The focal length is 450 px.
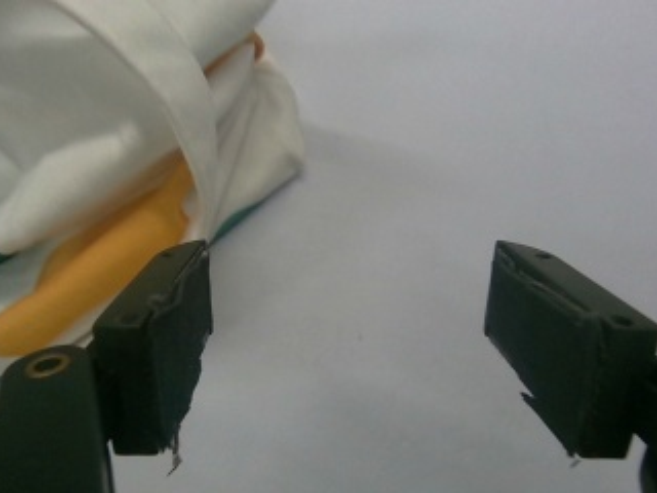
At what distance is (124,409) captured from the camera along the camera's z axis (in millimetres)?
68

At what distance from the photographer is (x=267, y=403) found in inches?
6.32

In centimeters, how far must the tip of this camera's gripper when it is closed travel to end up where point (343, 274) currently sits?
7.4

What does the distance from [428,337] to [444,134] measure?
10.7 centimetres

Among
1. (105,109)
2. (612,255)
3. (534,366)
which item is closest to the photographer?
(534,366)

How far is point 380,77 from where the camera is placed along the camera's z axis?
0.250 metres

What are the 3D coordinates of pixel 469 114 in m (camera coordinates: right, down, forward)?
(0.072, -0.068, 0.231)

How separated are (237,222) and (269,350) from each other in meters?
0.062

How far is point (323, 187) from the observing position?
0.210 meters

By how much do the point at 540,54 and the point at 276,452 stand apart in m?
0.247

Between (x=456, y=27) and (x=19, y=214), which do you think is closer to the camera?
(x=19, y=214)

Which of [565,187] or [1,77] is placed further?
[565,187]

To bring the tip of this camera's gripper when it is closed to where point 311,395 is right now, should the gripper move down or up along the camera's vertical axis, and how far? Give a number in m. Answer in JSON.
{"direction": "down", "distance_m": 0.048}

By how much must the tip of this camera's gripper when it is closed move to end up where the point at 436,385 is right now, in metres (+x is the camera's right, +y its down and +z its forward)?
(0.034, 0.043, 0.049)

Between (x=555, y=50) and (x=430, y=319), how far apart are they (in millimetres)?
183

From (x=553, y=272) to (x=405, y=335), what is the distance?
0.092m

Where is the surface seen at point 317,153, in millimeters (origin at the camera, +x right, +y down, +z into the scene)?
(-6, -46, 222)

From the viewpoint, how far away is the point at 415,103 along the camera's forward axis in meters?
0.237

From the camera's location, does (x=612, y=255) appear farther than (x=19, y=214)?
Yes

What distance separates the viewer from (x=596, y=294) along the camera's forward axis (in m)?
0.077

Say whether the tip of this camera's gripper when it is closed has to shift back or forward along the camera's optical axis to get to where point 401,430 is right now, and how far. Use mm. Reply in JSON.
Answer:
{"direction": "forward", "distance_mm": 42}

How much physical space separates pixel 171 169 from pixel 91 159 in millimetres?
26

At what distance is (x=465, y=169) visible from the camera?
0.699 ft

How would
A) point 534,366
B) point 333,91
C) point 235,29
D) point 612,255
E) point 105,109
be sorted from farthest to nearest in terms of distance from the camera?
point 333,91 > point 612,255 > point 235,29 > point 105,109 > point 534,366

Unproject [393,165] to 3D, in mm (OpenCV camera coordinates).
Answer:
(31, -39, 216)

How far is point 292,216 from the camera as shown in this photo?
0.202 meters

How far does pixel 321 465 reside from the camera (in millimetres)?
150
